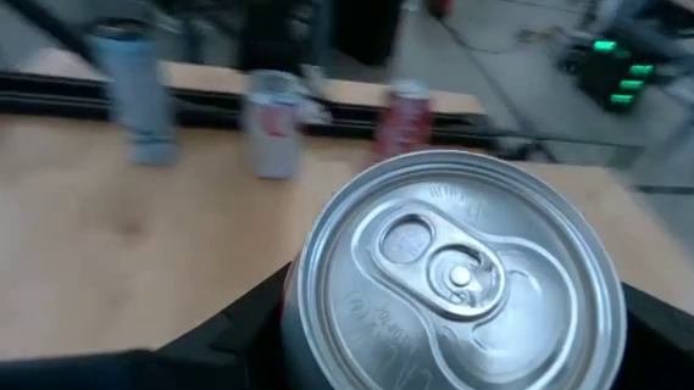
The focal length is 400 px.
Q: Horizontal direction for moving the silver Diet Coke can at x=272, y=100 to the grey can at x=120, y=39? (left/right)
A: left
Q: Is the silver Diet Coke can at x=272, y=100 too wide to fit between the fingers when they open to 6 in? Write 1 for yes and 0 for no.
A: 0
Q: Toward the grey can at x=120, y=39, does the silver Diet Coke can at x=272, y=100 need to move up or down in the image?
A: up
